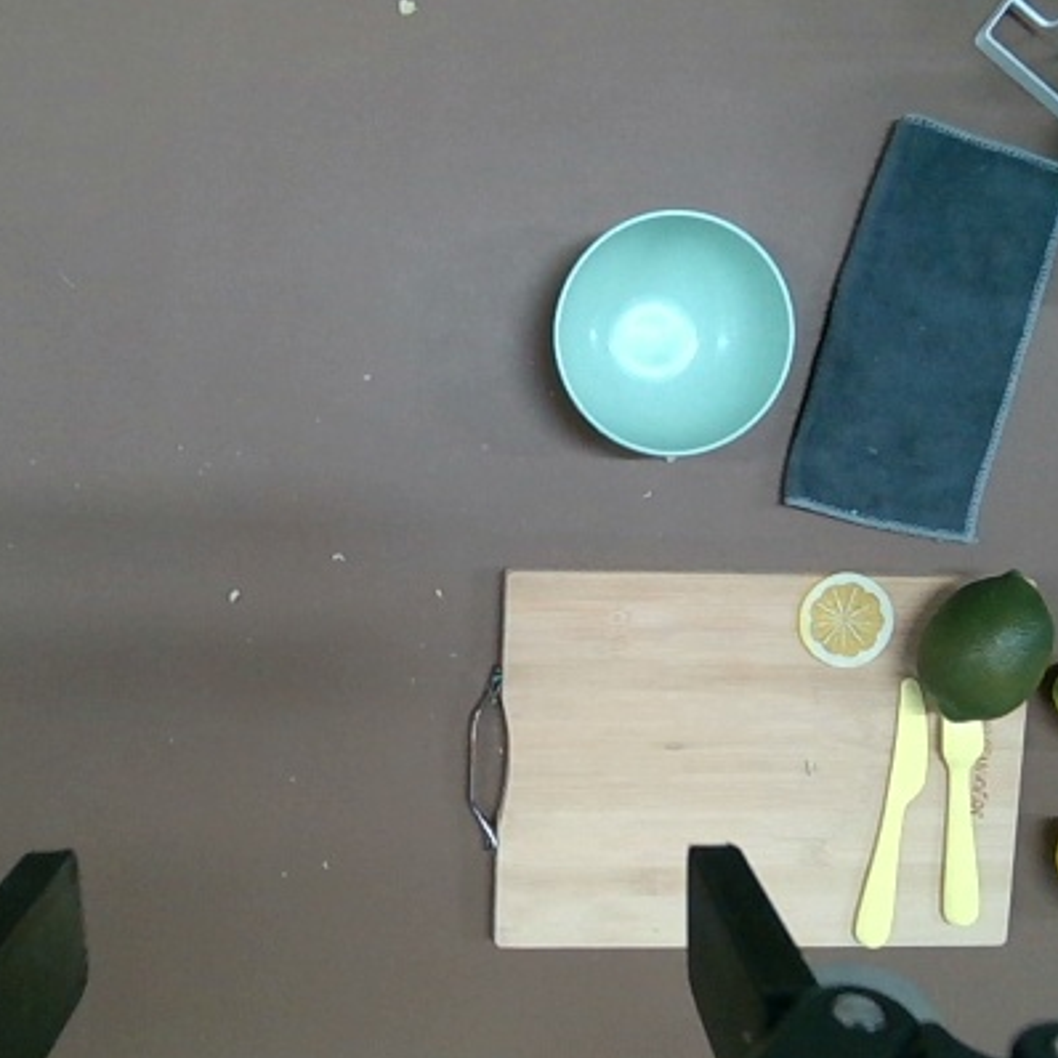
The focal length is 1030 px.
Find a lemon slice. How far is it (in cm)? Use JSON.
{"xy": [849, 618], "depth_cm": 62.2}
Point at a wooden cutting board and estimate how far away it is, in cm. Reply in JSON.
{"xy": [753, 761], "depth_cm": 62.9}
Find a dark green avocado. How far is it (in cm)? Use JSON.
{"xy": [990, 647], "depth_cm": 56.5}
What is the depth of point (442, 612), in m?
0.62
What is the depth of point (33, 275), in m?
0.59
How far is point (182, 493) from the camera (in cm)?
60.9
